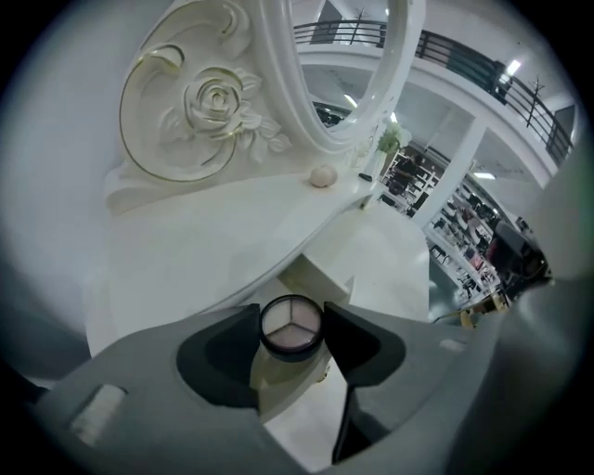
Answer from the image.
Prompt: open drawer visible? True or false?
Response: true

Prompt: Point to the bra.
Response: no bra in this image

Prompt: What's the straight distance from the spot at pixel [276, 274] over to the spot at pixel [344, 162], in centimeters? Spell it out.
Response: forty-two centimetres

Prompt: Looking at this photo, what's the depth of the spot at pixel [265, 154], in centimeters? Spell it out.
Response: eighteen centimetres

